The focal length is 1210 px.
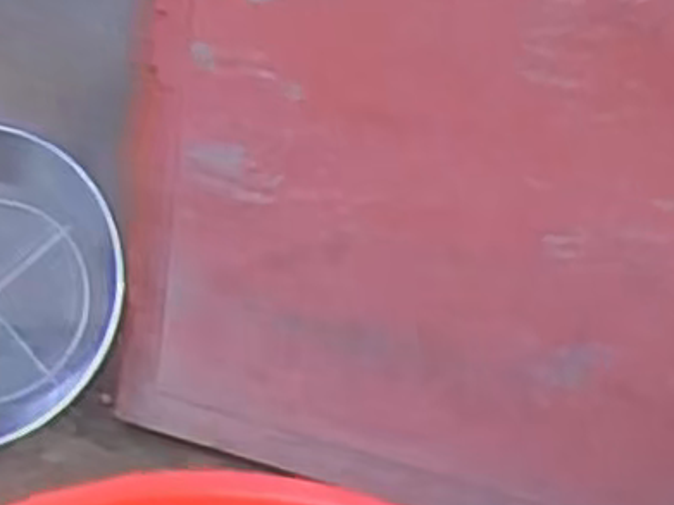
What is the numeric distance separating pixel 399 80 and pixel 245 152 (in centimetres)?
18.5

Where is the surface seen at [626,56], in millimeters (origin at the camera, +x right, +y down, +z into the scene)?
(253, -172, 1070)

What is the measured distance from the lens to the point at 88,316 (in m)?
1.397

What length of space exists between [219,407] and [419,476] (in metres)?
0.232

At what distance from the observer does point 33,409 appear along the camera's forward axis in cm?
135.8

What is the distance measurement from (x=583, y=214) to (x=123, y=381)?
0.583 meters

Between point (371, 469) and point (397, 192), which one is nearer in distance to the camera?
point (397, 192)

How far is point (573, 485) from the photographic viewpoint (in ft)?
4.113

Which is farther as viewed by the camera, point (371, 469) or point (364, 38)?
point (371, 469)

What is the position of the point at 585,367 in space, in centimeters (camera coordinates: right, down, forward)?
(24.4, 11.4, 120.4)

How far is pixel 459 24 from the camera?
1.087 meters

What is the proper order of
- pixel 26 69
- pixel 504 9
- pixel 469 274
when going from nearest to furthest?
pixel 504 9
pixel 469 274
pixel 26 69

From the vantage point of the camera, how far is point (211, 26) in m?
1.169

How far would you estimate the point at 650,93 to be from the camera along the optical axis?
1.080 metres

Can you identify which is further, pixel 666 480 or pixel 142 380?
pixel 142 380

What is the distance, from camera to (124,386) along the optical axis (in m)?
1.407

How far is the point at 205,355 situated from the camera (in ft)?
4.321

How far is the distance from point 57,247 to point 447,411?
0.488 metres

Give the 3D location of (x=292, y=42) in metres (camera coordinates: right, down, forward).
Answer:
(-0.042, -0.198, 1.139)

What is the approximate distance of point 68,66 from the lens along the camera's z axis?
1.300 metres

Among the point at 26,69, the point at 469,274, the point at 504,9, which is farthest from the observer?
the point at 26,69

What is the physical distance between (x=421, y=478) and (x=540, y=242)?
307 millimetres

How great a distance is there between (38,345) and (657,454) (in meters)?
0.708
